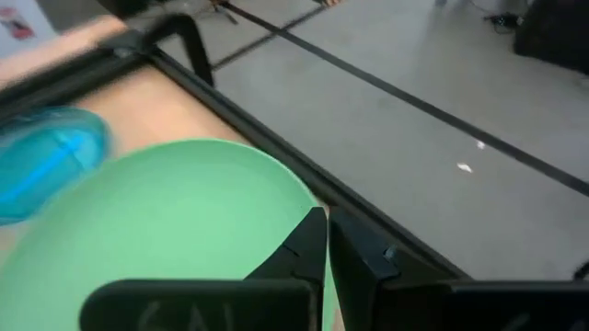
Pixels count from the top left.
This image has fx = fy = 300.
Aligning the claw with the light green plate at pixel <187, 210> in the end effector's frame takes 11.1 centimeters left and 7.7 centimeters down.
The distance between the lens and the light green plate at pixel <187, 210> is 27.5 centimeters.
